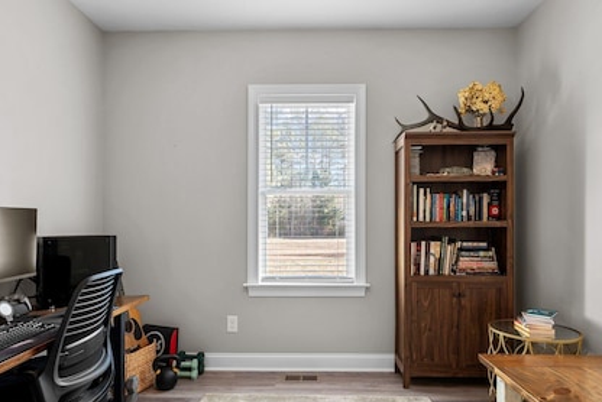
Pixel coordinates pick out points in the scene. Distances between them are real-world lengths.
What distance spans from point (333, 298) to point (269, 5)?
7.35 feet

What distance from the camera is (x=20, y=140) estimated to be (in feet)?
8.74

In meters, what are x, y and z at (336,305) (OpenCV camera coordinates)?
(0.28, 0.84, 3.59)

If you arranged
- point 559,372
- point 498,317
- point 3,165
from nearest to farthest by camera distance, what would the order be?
point 559,372 < point 3,165 < point 498,317

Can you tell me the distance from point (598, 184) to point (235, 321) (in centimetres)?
266

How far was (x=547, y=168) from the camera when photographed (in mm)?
3111

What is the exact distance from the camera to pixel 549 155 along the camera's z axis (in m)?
3.10

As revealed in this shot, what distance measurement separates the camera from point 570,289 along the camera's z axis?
281 cm

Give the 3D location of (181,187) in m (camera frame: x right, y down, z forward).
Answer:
(-0.96, -0.11, 3.64)

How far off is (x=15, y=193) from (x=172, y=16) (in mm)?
1702

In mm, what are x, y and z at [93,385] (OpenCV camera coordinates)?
(-988, 880, 2125)

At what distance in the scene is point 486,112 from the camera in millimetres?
3213

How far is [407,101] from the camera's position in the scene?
364cm

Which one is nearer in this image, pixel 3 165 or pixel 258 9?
pixel 3 165

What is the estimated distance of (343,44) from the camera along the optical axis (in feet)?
12.0

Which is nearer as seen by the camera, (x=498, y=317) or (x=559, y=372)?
(x=559, y=372)

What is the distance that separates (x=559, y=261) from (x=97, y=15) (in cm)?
369

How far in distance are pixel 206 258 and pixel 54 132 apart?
140 cm

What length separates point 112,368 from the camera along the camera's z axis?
2.24 metres

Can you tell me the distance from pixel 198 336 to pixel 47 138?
1827mm

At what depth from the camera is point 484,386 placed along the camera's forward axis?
3.21 m

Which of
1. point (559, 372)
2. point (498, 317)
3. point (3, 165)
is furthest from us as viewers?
point (498, 317)

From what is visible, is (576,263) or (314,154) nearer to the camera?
(576,263)
